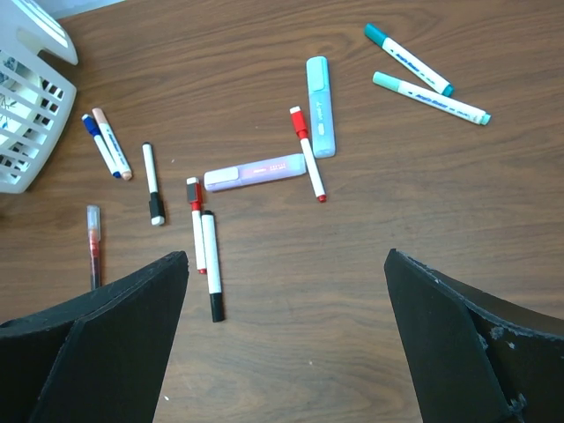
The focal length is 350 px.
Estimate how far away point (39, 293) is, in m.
0.44
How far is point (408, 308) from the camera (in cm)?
12.4
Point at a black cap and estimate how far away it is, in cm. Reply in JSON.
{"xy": [216, 299], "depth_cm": 36.8}
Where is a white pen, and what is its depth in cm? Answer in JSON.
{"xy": [107, 131], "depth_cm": 45.6}
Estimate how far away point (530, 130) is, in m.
0.32
